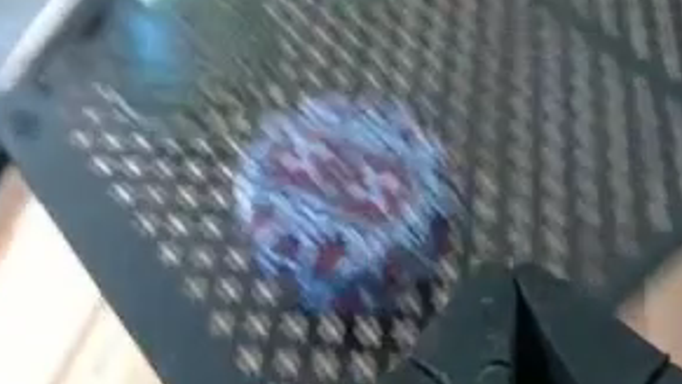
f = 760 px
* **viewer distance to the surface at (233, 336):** 0.24 metres
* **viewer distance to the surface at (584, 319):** 0.08 metres
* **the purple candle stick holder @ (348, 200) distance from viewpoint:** 0.21 metres
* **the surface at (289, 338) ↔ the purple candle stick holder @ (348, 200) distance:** 0.05 metres
